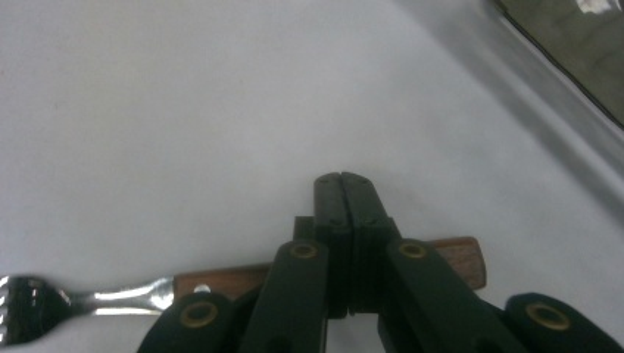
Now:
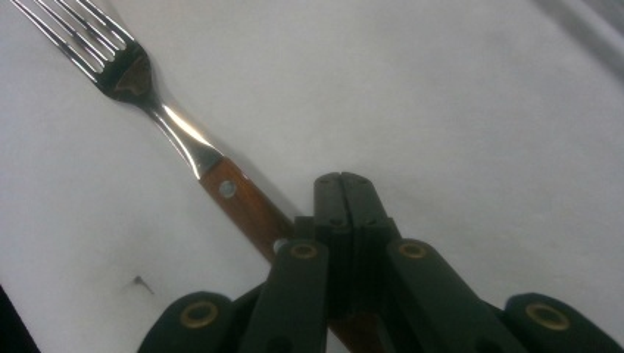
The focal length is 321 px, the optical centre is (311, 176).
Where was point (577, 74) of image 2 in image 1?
[553, 195]
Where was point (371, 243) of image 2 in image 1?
on the gripper
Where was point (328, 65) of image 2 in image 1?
[302, 173]
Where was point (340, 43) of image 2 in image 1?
[315, 150]
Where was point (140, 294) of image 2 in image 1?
out of view
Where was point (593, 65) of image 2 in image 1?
[568, 186]
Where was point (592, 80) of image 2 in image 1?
[567, 202]
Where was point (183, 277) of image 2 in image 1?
out of view
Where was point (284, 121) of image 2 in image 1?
[255, 232]
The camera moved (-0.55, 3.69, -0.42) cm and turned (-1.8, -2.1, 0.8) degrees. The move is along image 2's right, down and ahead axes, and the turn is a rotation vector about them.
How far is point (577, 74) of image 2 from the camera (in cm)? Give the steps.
Match in image 1: (553, 195)
Lens distortion: small
Without the rotation = (553, 195) rotated by (1.8, 2.1, -0.8) degrees = (572, 182)
Disparity in y = 182 − 74 = 108 px
Pixels from centre = 182 − 176 = 6 px
Depth = (focal length × move down − pixels from centre × move ahead) ÷ disparity = (321 × 3.69 − 6 × (-0.42)) ÷ 108 = (1184.49 − (-2.52)) ÷ 108 = 1187.01 ÷ 108 = 11.0 cm
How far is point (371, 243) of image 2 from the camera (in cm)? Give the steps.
Match in image 1: it moves with the camera, so can't triangulate
Depth ≈ 7.5 cm
